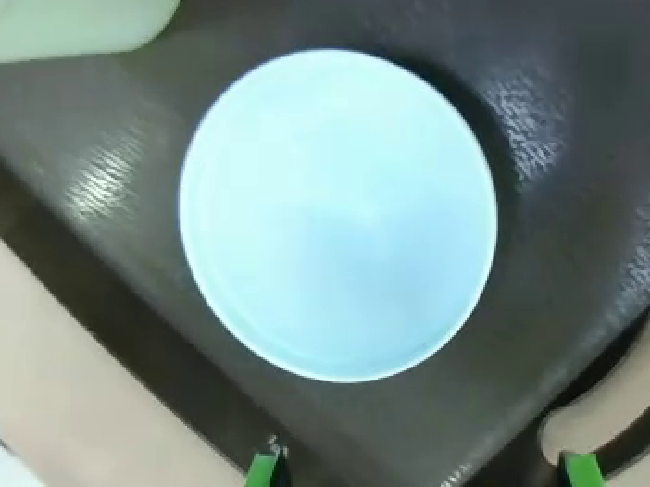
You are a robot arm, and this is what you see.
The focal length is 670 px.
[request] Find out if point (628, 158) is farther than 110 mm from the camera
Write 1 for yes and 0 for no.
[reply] 1
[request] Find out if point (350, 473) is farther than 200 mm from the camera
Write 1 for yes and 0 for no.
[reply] 1
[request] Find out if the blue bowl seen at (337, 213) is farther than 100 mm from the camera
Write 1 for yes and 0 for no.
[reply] 1
